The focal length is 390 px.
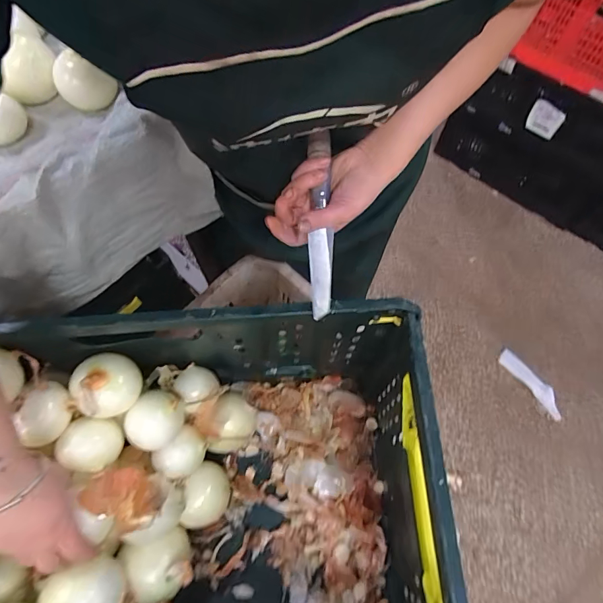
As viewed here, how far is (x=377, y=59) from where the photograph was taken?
26.9cm

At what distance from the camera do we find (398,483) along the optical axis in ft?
1.556

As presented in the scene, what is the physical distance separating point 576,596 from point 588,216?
1144 millimetres

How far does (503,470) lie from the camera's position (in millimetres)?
1127

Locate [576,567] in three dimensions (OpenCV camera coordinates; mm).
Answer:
(747, 722, 1051)

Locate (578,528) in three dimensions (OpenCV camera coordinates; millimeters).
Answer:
(777, 636, 1085)

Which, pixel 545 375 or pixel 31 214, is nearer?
pixel 31 214

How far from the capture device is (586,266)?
1.409m

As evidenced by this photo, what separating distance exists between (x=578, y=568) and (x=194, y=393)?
1.198 m

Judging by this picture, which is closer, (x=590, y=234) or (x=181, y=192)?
(x=181, y=192)

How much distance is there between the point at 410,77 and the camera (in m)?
0.304

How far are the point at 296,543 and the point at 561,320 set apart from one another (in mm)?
1202

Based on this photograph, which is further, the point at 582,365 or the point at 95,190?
the point at 582,365

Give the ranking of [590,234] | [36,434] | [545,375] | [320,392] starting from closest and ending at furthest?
[36,434] → [320,392] → [545,375] → [590,234]

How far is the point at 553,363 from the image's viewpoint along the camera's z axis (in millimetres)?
1236

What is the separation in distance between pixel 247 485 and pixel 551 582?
39.25 inches

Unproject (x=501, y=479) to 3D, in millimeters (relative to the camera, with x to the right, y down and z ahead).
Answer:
(575, 513, 1117)

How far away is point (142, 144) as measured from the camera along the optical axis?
1.605 ft

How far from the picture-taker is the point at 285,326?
46.3 centimetres

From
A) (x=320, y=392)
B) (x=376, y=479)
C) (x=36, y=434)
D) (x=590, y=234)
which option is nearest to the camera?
(x=36, y=434)

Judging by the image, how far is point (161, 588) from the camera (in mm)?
478

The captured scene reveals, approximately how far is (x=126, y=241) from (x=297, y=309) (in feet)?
1.035

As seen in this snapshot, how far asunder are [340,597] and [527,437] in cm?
89.7
